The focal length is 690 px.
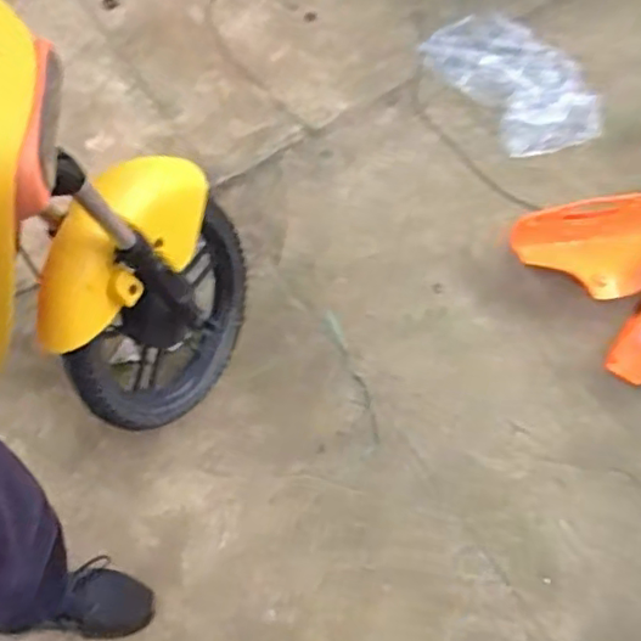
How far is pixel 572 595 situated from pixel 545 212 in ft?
2.185

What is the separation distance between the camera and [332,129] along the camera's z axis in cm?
152.7

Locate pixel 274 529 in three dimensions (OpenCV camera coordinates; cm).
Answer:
(-7.8, 35.5, 115.0)

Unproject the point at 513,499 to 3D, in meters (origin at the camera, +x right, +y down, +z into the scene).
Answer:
(0.325, 0.303, 1.177)

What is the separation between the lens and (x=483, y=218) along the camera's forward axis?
141.8 centimetres

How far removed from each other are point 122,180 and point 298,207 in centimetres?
51.8

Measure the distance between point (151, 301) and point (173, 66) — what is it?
0.819m

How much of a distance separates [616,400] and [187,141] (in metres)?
0.988

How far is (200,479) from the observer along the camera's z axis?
1.184 metres

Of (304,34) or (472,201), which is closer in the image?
(472,201)

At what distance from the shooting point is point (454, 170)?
4.861 ft

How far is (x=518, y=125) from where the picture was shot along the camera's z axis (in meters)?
1.510

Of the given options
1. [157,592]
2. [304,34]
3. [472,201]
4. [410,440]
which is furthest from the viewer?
[304,34]

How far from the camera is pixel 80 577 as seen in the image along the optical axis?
102.6 centimetres

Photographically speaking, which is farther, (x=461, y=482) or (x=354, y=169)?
(x=354, y=169)

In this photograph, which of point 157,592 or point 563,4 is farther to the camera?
point 563,4

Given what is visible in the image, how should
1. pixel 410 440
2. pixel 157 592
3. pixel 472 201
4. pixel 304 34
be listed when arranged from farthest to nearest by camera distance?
pixel 304 34
pixel 472 201
pixel 410 440
pixel 157 592

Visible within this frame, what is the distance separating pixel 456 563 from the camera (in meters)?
1.132

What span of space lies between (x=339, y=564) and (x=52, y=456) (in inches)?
21.56

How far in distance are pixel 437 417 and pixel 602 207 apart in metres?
0.484

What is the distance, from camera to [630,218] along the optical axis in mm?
1311

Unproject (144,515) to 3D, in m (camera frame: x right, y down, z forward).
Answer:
(-0.303, 0.334, 1.149)

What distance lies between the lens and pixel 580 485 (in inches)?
46.70
